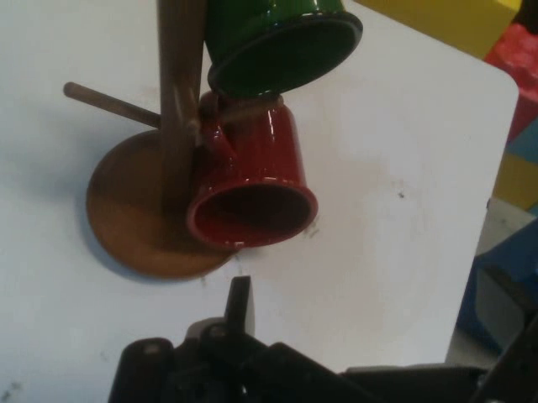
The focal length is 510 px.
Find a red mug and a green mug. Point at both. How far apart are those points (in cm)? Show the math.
Red mug: pixel (253, 201), depth ≈ 43.7 cm
Green mug: pixel (271, 56), depth ≈ 31.5 cm
Offset across the image ≈ 9.1 cm
Depth offset = 43.7 − 31.5 = 12.2 cm
Total distance = √(offset across the image² + depth offset²) = √(9.1² + 12.2²) = 15.2 cm
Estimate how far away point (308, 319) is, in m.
0.44
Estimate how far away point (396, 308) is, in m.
0.46
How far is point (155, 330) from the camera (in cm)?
41.0
